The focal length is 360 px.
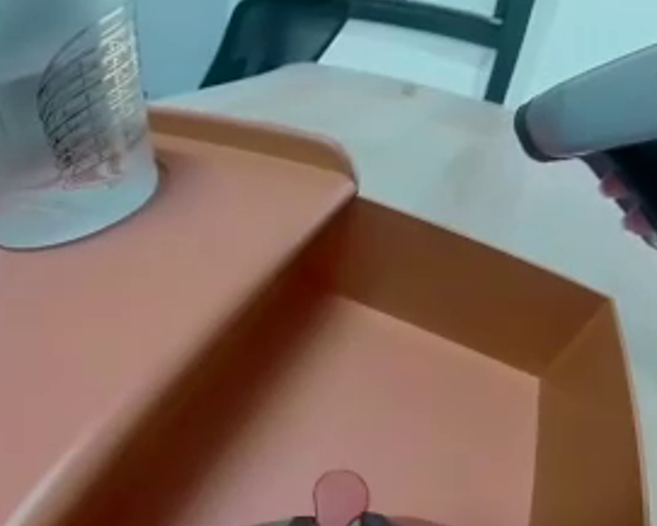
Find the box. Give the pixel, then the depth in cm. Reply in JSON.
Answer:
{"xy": [23, 422], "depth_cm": 5.4}

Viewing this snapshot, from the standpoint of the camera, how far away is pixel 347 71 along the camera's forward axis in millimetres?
815

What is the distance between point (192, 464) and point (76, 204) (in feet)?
0.299

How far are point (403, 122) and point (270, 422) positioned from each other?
47.5 cm

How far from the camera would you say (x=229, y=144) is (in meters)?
0.158

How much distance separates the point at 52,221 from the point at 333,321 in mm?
119

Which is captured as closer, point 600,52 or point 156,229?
point 156,229

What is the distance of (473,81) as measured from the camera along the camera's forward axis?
1269 millimetres

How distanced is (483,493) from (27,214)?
177mm

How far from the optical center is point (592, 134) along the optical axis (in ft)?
0.329

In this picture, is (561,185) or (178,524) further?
(561,185)

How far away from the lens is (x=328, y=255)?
17.2 centimetres

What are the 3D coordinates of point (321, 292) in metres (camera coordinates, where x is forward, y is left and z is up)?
(0.183, 0.004, -0.014)

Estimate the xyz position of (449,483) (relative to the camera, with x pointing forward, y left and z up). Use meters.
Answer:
(0.114, -0.045, -0.079)

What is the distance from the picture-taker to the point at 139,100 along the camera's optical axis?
10.6 cm

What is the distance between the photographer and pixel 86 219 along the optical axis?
0.100 metres

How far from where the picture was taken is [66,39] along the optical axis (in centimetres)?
7.5
